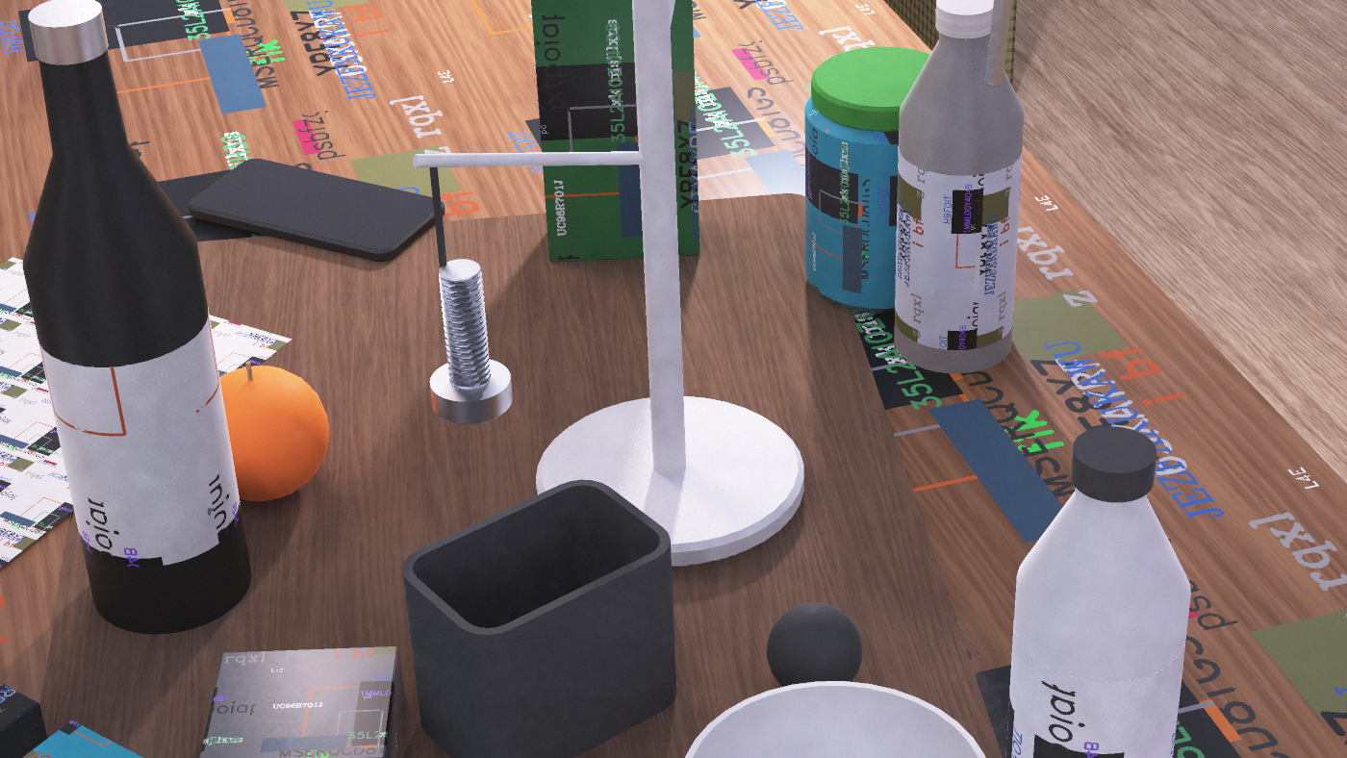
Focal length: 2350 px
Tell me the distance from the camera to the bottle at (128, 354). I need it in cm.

102.4 centimetres

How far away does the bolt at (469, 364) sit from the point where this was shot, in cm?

108.6 centimetres

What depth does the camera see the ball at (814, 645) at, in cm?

102.7 centimetres

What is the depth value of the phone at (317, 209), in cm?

143.6 centimetres

